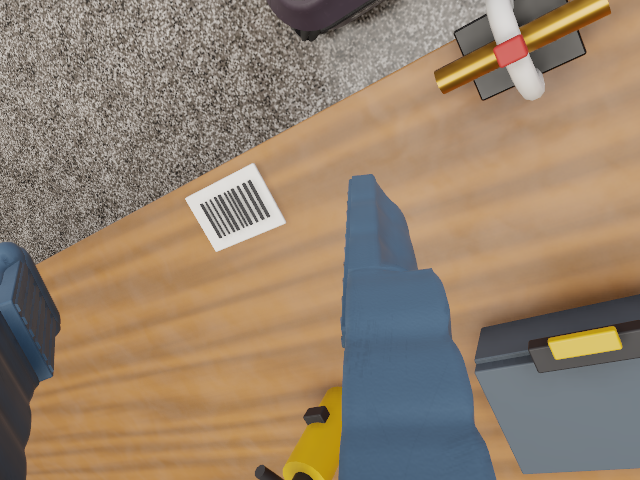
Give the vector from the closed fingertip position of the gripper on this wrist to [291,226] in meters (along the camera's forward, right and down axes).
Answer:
(0.399, -0.047, -0.008)

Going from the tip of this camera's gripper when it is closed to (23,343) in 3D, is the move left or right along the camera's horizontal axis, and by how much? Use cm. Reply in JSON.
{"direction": "left", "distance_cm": 10.5}

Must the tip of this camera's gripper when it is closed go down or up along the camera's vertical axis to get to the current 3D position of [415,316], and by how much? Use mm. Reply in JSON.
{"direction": "down", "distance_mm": 24}

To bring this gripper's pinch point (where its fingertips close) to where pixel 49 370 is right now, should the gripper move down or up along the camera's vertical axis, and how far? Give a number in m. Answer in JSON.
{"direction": "down", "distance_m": 0.050}

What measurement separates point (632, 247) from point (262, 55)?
1123 mm

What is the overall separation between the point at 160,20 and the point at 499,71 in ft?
4.259

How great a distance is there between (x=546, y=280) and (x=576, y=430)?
0.142 meters

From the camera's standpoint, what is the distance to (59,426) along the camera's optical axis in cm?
102.2

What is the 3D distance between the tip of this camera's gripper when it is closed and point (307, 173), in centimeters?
36.8

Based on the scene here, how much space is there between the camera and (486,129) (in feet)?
1.515

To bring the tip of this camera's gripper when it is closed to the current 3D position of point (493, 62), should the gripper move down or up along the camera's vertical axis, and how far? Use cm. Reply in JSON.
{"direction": "up", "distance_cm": 12.3}

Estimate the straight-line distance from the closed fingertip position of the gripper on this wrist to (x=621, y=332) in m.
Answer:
0.306

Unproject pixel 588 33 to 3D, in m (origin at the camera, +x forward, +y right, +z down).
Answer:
(0.401, 0.216, -0.166)

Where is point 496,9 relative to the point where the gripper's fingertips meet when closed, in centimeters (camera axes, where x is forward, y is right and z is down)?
(14.0, 10.5, -14.6)

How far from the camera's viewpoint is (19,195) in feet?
6.579

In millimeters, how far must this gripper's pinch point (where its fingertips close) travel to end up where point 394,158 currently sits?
330

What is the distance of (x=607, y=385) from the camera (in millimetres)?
440

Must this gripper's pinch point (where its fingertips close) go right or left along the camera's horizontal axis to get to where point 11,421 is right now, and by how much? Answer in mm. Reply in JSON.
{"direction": "left", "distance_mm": 94}

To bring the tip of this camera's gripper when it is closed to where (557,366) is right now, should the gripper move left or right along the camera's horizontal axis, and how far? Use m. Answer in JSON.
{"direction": "right", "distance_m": 0.187}

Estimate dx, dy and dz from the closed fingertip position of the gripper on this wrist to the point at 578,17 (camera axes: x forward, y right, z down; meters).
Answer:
(0.142, 0.161, -0.141)
